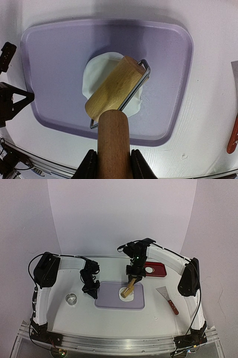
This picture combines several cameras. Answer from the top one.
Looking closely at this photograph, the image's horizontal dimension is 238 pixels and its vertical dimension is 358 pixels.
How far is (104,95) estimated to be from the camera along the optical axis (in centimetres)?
15.0

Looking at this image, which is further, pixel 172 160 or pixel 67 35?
pixel 172 160

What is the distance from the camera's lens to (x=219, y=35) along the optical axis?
14.7cm

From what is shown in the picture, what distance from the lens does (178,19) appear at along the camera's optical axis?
15.4 cm

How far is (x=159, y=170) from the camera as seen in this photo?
0.933 ft

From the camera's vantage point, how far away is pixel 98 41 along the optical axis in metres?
0.18

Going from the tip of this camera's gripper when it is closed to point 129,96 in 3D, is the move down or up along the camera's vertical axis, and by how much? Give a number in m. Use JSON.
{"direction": "up", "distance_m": 0.045}

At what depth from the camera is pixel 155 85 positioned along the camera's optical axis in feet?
0.65

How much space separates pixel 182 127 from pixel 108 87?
0.574 feet

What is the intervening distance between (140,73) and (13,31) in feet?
0.92

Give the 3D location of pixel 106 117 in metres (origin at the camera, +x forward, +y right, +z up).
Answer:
(0.102, -0.008, -0.022)

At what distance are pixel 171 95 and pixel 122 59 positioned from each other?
10.9 cm

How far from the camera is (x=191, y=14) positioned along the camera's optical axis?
0.15m

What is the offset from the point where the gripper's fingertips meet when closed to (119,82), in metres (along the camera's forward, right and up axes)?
(0.046, 0.002, 0.059)

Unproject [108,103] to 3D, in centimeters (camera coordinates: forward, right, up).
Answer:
(14.8, -0.9, -1.6)

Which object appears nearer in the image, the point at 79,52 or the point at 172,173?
the point at 79,52

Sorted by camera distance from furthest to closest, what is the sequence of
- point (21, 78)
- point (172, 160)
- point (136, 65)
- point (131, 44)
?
point (172, 160) > point (21, 78) > point (131, 44) > point (136, 65)

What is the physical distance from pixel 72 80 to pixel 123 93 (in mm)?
117

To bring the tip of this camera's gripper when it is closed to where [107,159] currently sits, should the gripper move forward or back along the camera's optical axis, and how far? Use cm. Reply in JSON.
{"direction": "back", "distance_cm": 1.9}

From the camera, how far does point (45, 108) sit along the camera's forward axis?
257 mm

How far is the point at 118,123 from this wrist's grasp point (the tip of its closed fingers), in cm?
2.5

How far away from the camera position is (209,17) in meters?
0.14

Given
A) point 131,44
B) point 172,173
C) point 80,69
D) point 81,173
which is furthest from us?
point 172,173

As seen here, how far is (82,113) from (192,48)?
0.739 feet

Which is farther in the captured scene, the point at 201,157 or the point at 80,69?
the point at 201,157

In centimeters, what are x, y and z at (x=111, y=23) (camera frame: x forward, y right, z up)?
(17.1, -0.7, 9.7)

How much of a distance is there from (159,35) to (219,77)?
13.0 centimetres
